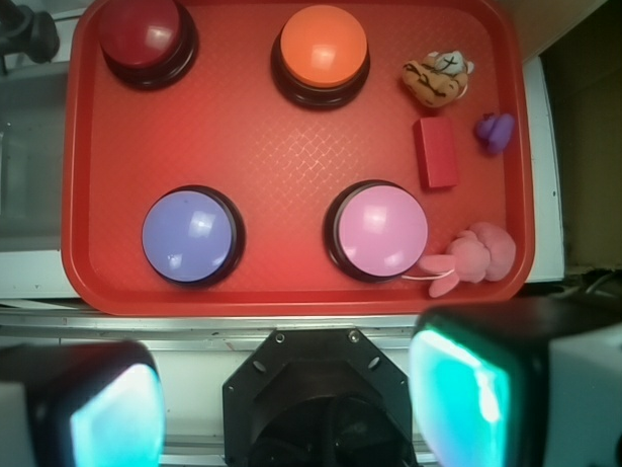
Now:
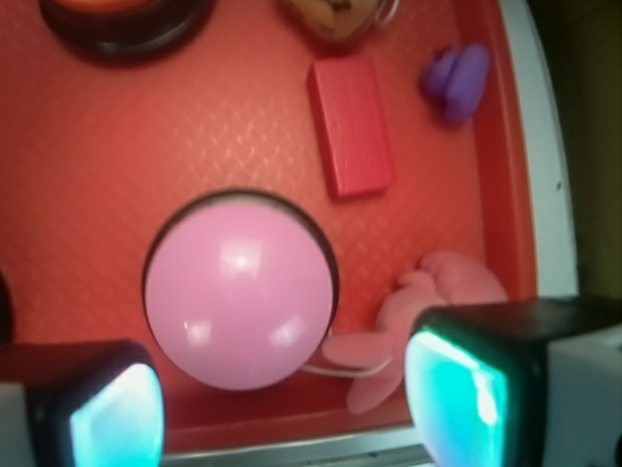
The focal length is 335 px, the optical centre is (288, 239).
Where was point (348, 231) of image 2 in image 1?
[430, 208]
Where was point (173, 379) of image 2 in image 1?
[334, 277]
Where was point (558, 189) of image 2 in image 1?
[554, 195]
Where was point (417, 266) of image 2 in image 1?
[467, 229]
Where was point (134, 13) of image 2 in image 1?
[335, 88]
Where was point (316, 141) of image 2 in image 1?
[416, 159]
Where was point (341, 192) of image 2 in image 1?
[430, 187]
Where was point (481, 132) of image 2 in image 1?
[508, 159]
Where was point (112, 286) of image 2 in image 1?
[306, 226]
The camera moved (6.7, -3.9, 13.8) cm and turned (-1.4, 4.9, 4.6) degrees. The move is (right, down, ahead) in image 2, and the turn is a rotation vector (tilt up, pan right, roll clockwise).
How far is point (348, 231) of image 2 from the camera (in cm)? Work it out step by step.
Same point in image 1: (430, 208)
Lens distortion: small
Corrected for the turn = (430, 208) rotated by (1.4, -4.9, -4.6) degrees = (395, 191)
Disparity in x = 395 − 348 = 47 px
Pixels from centre = 395 − 288 = 107 px
Depth = (focal length × move right − pixels from centre × move ahead) / disparity = (335 × 6.7 − 107 × 13.8) / 47 = (2244.5 − 1476.6) / 47 = 767.9 / 47 = 16.3 cm
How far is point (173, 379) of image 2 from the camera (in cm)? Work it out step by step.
Same point in image 1: (334, 277)
Lens distortion: small
Corrected for the turn = (334, 277) rotated by (1.4, -4.9, -4.6) degrees = (308, 266)
Disparity in x = 308 − 173 = 135 px
Pixels from centre = 308 − 288 = 20 px
Depth = (focal length × move right − pixels from centre × move ahead) / disparity = (335 × 6.7 − 20 × 13.8) / 135 = (2244.5 − 276) / 135 = 1968.5 / 135 = 14.6 cm
